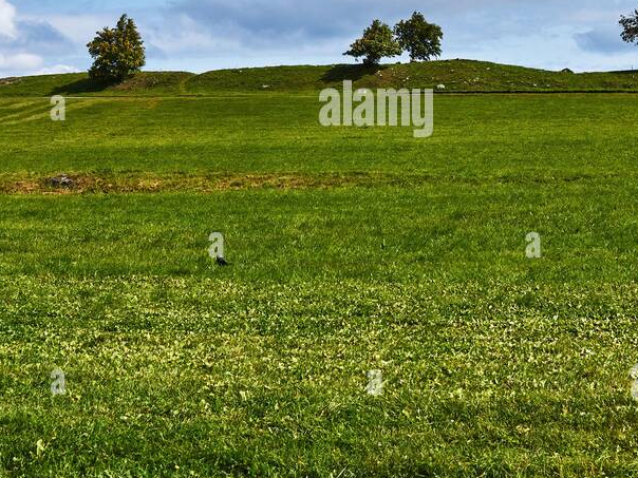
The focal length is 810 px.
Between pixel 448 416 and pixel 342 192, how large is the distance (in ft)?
82.7

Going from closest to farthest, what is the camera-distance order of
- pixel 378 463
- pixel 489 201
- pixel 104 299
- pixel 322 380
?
1. pixel 378 463
2. pixel 322 380
3. pixel 104 299
4. pixel 489 201

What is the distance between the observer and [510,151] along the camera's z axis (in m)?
49.0

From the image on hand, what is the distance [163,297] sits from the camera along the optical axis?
19.1 meters

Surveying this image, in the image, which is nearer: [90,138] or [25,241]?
[25,241]

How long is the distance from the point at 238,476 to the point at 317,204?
23.7 metres

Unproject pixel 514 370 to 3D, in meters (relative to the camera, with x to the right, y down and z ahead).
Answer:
(3.05, 2.03, 12.58)

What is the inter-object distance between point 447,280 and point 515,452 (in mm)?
10750

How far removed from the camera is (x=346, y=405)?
1126 cm

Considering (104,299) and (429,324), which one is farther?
(104,299)

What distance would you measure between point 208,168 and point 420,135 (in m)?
20.7

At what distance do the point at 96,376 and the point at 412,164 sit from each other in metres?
33.6

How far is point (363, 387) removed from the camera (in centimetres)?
1203

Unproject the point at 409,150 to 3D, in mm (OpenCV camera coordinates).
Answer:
(5809, -5701, 51121)

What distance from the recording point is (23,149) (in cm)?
6140

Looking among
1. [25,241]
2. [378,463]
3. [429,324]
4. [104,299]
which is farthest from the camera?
[25,241]

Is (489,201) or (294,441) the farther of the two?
(489,201)

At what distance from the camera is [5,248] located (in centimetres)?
2566

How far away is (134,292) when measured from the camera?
64.2 feet

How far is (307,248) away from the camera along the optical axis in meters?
24.7

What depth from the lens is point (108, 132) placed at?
75135mm

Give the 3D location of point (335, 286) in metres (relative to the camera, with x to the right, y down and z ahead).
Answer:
(0.42, 1.12, 19.70)

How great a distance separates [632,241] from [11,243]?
19.4m
